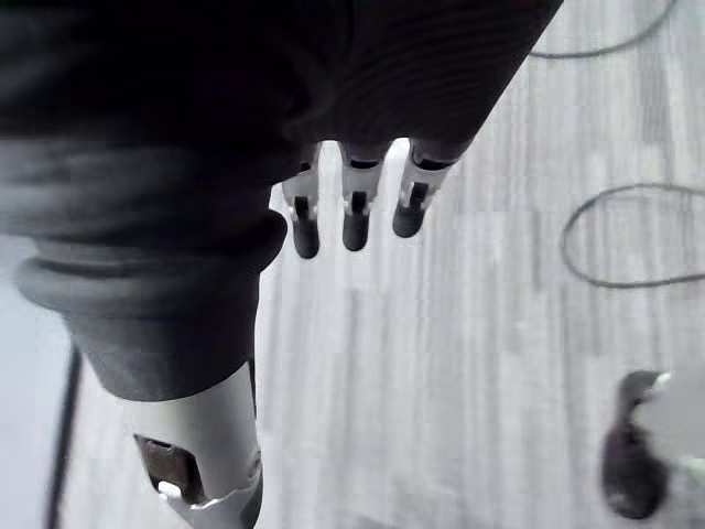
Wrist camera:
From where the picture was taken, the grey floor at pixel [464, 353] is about 0.541 m away.
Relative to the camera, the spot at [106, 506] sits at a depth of 0.936 m.
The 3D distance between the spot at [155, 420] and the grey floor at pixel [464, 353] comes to 0.538 m.
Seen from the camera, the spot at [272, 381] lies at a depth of 0.724 m.
